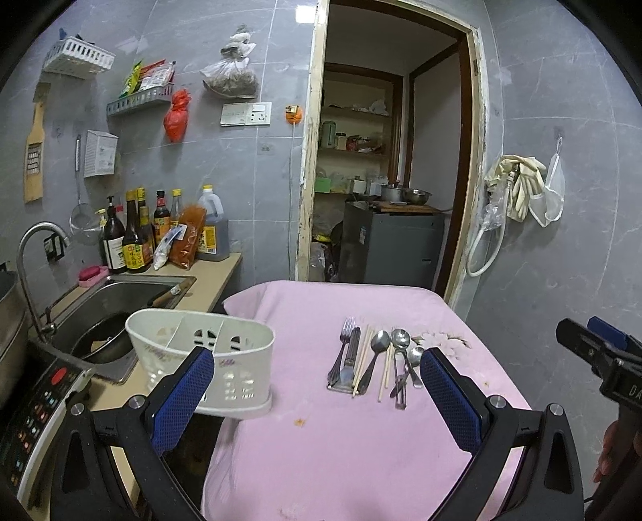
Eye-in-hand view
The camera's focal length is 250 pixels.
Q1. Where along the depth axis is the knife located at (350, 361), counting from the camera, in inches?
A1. The camera is 16.0 inches from the knife located at (350, 361).

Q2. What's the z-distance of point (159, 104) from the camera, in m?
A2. That's 0.585 meters.

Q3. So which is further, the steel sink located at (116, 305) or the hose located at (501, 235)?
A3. The hose, I'd say.

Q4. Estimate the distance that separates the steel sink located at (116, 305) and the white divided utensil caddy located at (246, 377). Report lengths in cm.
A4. About 63.8 centimeters apart.

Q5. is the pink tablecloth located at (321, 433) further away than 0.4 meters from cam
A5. No

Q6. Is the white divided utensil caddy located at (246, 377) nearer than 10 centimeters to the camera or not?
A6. No

